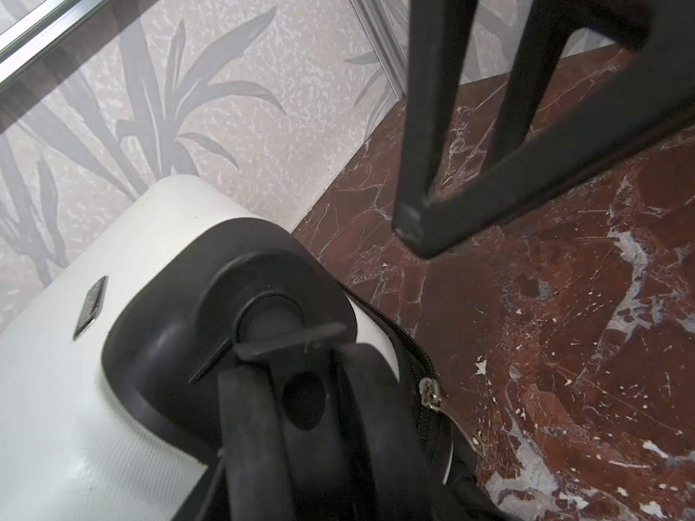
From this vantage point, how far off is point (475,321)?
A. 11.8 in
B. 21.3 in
A

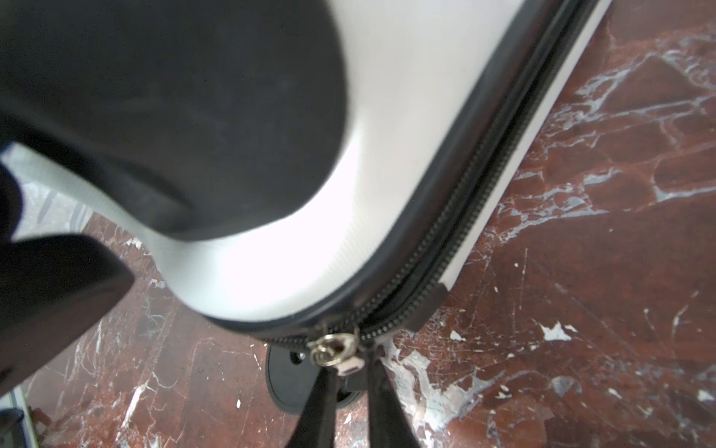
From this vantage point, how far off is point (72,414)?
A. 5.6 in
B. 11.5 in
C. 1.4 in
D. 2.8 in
B

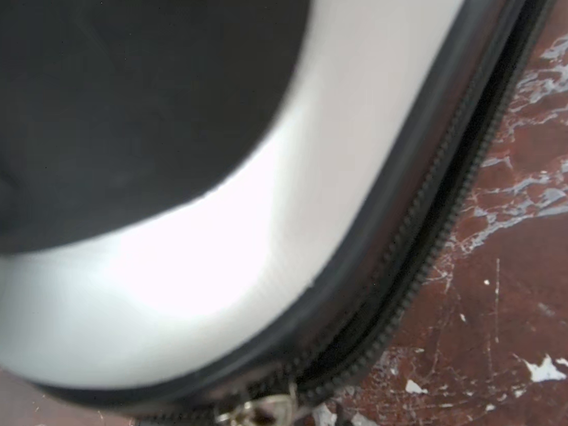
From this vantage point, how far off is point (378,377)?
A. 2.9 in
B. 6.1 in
B

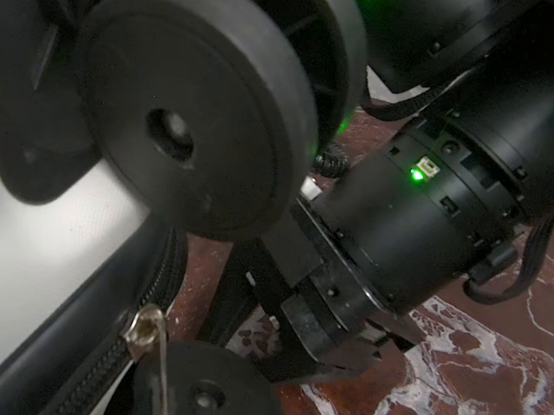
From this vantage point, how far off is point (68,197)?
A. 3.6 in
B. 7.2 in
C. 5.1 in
A

